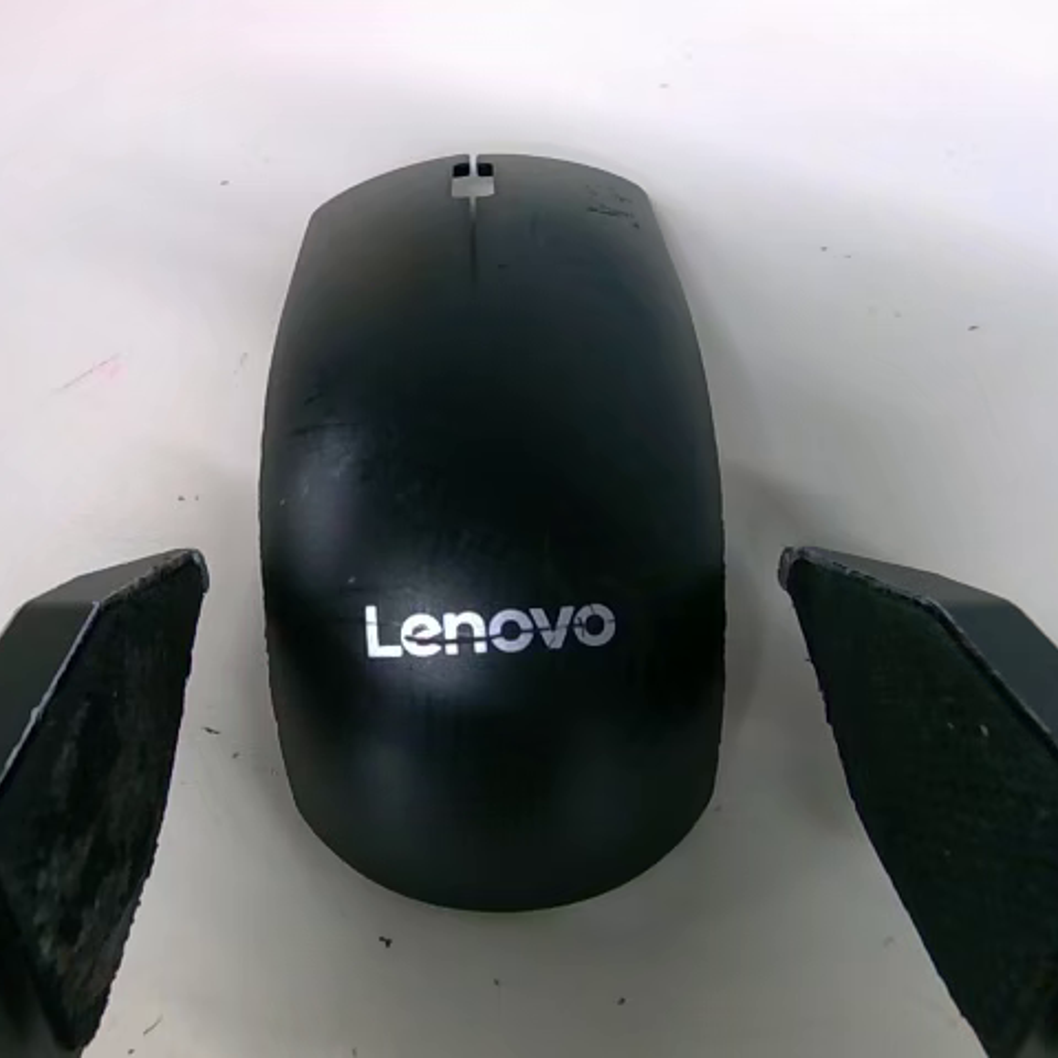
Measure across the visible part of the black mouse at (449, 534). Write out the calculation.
Real size ≈ 5.6 cm
Opposite edges: (260, 539), (721, 527)
Size in pixels = √((721 - 260)² + (539 - 527)²) = 461 px
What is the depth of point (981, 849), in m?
0.066
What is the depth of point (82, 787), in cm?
6.6
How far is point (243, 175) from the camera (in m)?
0.167
